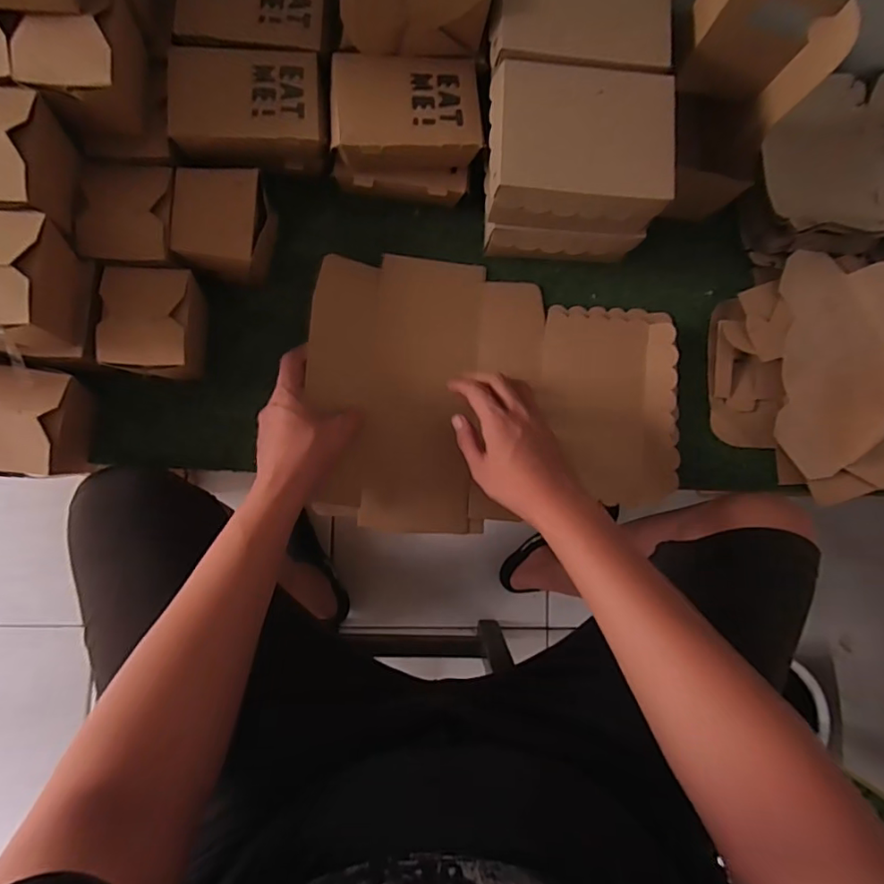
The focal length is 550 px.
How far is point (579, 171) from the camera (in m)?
0.511
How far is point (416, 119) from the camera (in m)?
0.548
